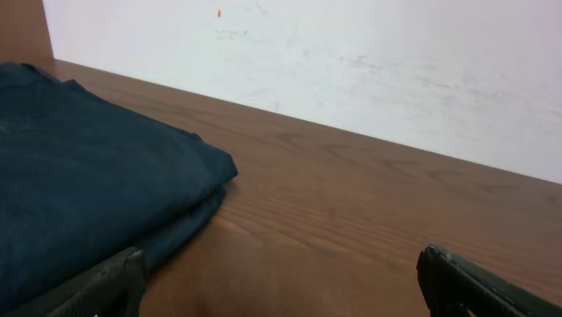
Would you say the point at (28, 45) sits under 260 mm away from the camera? no
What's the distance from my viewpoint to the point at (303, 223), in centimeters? The point at (303, 223) sits about 35.3 cm away.
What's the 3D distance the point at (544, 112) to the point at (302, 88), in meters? My estimate is 0.455 m.
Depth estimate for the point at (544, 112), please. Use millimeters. The camera is 529 mm from the point at (544, 112).
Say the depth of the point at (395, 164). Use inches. Depth: 20.8 in.
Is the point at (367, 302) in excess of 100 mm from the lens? yes
